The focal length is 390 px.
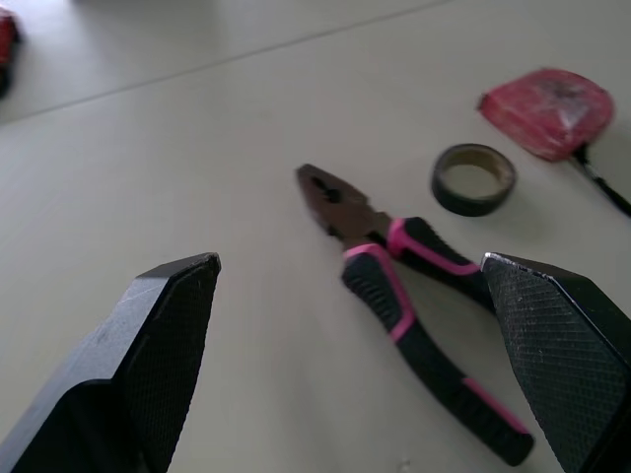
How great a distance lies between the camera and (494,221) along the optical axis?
0.621 ft

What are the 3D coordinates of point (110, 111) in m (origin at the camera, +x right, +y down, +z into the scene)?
(-0.135, -0.082, 0.252)

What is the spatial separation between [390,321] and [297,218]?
0.230 ft

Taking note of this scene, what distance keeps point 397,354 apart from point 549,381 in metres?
0.084

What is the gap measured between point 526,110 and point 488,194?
0.062 m

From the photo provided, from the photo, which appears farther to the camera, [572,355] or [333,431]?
[333,431]

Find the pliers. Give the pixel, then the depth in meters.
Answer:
[415, 335], 0.146 meters

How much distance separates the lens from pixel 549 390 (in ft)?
0.239

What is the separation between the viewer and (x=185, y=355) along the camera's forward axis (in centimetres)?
7.7

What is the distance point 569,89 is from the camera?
217 millimetres

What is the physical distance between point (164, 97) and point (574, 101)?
249mm

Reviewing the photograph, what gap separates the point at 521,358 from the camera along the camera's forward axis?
84 mm

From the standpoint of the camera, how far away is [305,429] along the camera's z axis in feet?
0.455

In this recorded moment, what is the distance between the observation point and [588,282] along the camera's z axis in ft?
0.241

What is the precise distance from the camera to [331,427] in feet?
0.457

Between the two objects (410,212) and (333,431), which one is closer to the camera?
(333,431)

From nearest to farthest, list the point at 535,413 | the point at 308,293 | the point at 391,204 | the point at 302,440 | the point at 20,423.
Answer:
1. the point at 20,423
2. the point at 535,413
3. the point at 302,440
4. the point at 308,293
5. the point at 391,204

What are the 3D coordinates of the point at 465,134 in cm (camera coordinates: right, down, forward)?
(8.6, -5.9, 22.2)
